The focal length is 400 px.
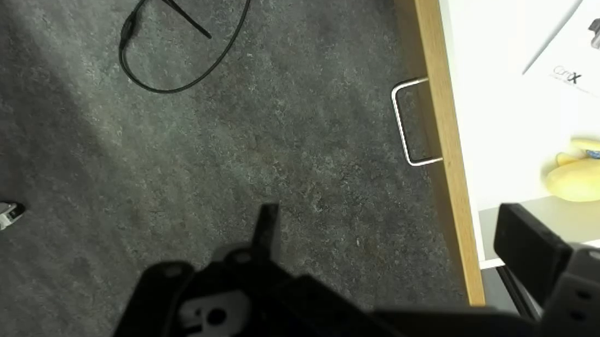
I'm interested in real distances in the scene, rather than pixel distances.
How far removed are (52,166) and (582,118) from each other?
169.3 cm

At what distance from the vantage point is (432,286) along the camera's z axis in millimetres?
1693

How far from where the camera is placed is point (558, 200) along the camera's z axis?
1.598 feet

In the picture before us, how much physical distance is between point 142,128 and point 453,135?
1282mm

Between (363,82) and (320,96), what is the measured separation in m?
0.143

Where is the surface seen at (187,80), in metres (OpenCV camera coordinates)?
(-0.366, -0.287, 1.315)

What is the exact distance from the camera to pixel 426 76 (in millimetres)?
347

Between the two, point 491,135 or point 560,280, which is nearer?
point 560,280

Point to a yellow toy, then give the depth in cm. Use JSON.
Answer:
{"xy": [594, 181], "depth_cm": 44.4}

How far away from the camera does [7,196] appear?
1668 mm

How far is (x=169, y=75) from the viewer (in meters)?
1.312

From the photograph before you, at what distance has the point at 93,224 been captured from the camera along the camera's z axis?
5.633 ft

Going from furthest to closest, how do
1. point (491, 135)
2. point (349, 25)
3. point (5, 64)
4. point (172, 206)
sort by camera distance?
point (172, 206), point (5, 64), point (349, 25), point (491, 135)

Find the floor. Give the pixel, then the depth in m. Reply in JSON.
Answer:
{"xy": [311, 132], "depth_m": 1.365}

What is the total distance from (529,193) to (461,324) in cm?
49.5

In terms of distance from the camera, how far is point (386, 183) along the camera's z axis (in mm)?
1435

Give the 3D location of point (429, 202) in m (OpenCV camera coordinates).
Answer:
(0.472, 0.122, 1.453)

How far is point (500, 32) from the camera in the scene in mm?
416

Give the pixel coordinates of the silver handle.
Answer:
(400, 127)

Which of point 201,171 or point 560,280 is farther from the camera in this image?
point 201,171

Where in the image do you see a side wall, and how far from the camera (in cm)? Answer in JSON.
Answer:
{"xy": [586, 221], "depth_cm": 44.2}
